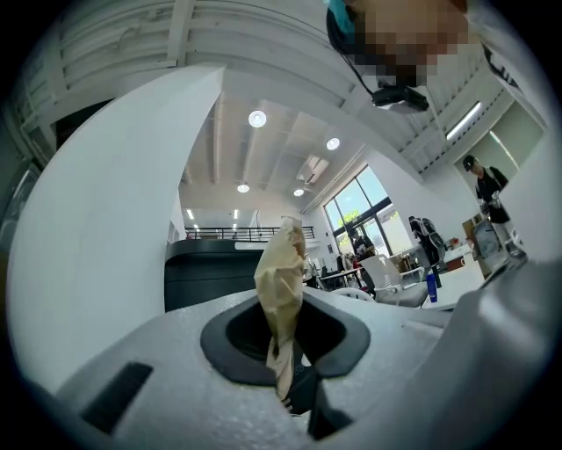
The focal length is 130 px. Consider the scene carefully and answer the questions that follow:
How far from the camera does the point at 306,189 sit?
22.702ft

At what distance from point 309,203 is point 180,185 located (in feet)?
21.006

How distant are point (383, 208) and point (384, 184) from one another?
0.947 meters

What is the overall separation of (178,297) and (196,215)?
5949 mm

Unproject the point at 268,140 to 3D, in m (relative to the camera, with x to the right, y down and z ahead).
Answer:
(-0.522, -3.242, 4.695)

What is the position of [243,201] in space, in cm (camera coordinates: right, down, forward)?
(-181.9, -100.9, 617.6)

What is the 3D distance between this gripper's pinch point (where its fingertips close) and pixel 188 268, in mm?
355

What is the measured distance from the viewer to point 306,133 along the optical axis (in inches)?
179.90

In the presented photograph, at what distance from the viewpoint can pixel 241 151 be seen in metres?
4.988

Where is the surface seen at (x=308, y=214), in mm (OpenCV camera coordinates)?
(1595, -460, 7685)

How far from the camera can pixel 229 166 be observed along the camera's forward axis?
5.440 meters

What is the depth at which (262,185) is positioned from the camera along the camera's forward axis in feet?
21.686

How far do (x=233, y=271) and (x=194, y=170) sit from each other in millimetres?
6409

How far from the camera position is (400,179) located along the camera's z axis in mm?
3545

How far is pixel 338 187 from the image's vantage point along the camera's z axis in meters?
6.084

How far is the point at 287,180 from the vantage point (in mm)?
6559

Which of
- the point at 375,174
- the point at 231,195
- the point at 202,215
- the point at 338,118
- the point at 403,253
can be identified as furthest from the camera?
the point at 231,195

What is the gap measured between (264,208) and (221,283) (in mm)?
6295

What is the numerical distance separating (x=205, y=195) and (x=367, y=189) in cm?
705.4

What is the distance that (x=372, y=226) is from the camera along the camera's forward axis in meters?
4.833

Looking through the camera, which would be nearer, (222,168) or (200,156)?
(200,156)

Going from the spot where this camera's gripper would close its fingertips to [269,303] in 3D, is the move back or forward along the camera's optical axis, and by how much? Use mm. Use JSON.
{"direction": "back", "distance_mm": 34}

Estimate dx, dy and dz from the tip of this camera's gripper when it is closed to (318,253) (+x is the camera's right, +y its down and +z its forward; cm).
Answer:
(193.3, 158.2, 664.6)

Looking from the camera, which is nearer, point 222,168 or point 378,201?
point 378,201

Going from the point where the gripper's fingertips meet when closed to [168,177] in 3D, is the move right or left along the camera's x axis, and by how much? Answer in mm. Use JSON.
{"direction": "left", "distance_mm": 300}

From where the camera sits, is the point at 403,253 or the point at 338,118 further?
the point at 403,253

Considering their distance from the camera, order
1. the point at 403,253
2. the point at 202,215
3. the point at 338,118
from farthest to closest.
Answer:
1. the point at 202,215
2. the point at 403,253
3. the point at 338,118
